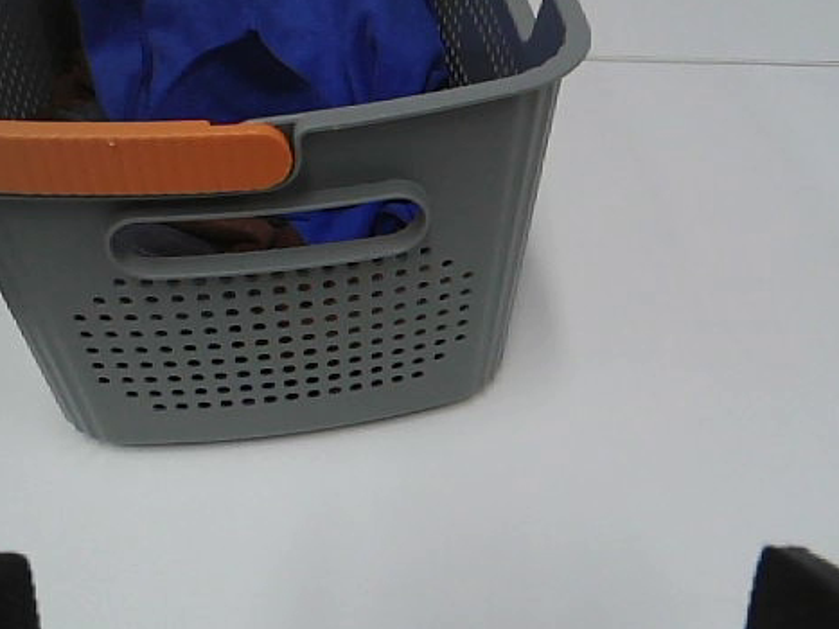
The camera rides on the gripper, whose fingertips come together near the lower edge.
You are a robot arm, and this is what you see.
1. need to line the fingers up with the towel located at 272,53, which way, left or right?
For the towel located at 272,53, it's left.
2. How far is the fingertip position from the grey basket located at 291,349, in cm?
27.8 cm from the fingertips.
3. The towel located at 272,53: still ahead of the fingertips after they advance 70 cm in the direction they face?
no
